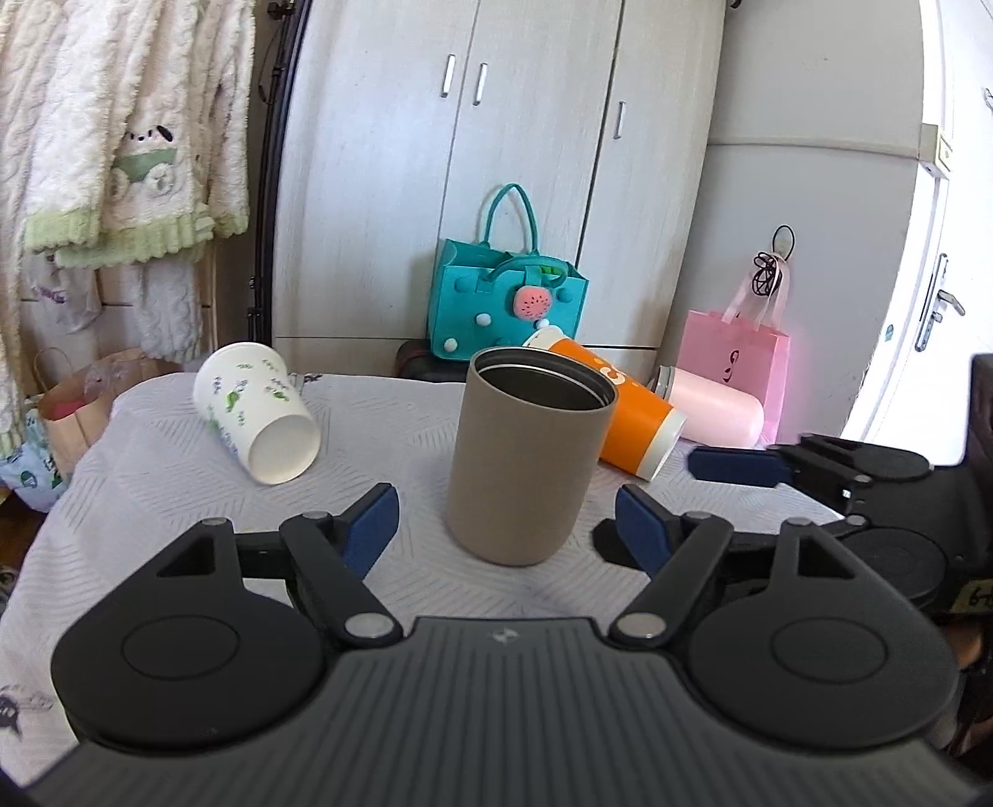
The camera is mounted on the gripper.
Suppose the white leaf-print cup at x=255, y=413 and the pink tumbler swapped positions. From the camera's view, which side of the white leaf-print cup at x=255, y=413 would the pink tumbler sit on, left or right?
left

If the taupe metal-lined cup at x=522, y=460 tows the pink tumbler behind it, which way is the pair heading in the image, right or left?
left

From the camera's view, a person staring at the white leaf-print cup at x=255, y=413 hears 'look at the taupe metal-lined cup at x=522, y=460'. Which way do they turn, left or right?
right

Which of the pink tumbler or the taupe metal-lined cup at x=522, y=460 would a ball rolled straight from the camera at constant speed take longer to hit, if aimed at each in turn?
the pink tumbler

